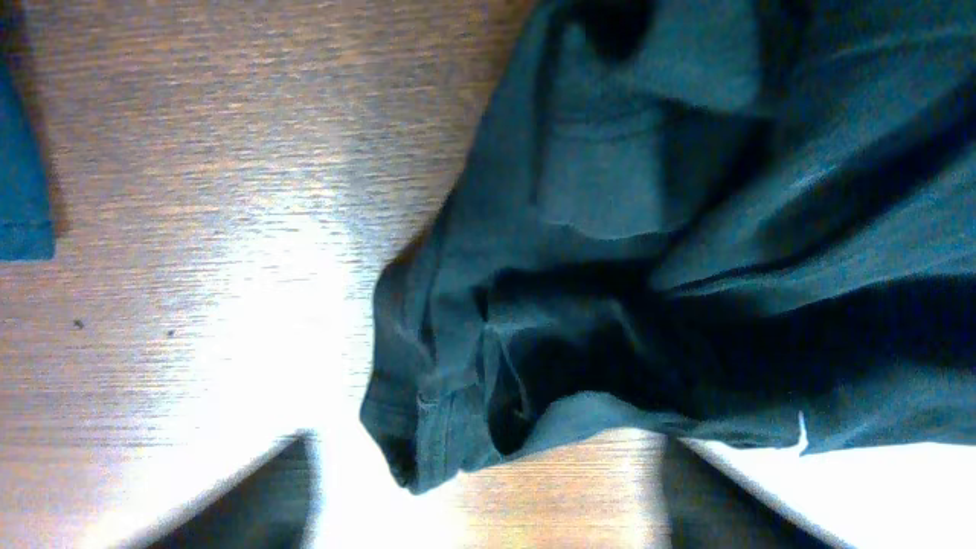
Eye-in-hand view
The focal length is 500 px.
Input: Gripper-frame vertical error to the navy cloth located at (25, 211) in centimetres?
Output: The vertical component of the navy cloth located at (25, 211)'s offset from the gripper axis, in the wrist image, is 3.3 centimeters up.
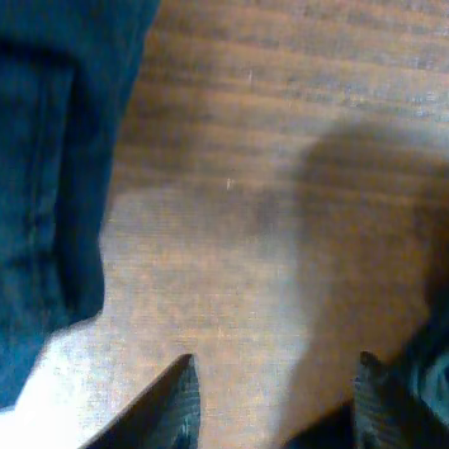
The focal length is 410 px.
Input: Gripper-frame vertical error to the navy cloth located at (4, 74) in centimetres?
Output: The vertical component of the navy cloth located at (4, 74)'s offset from the gripper axis, in the wrist image, is 6.7 centimeters up.
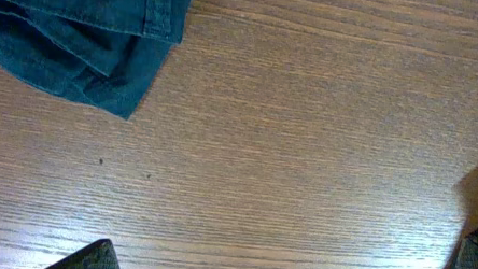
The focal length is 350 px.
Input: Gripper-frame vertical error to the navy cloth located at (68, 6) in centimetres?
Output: The vertical component of the navy cloth located at (68, 6)'s offset from the gripper axis, in the wrist image, is 5.4 centimeters up.
